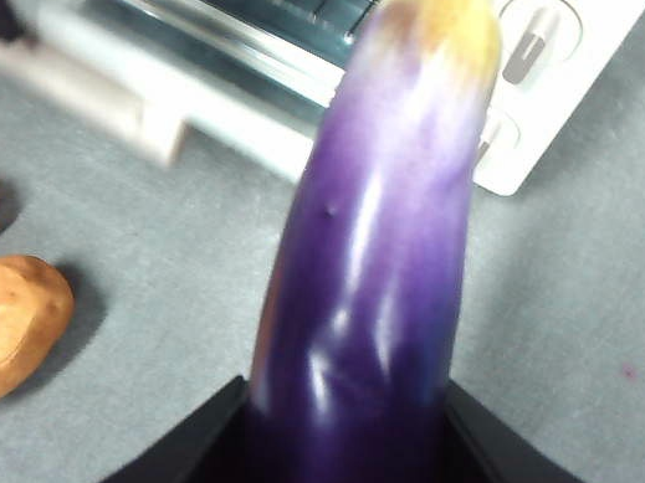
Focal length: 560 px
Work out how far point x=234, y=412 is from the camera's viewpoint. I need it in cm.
10.0

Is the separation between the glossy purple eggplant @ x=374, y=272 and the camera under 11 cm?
Yep.

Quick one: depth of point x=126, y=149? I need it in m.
0.392

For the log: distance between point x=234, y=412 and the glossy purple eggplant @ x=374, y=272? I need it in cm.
3.9

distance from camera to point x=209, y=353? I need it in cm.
33.7

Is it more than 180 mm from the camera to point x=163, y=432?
Yep.

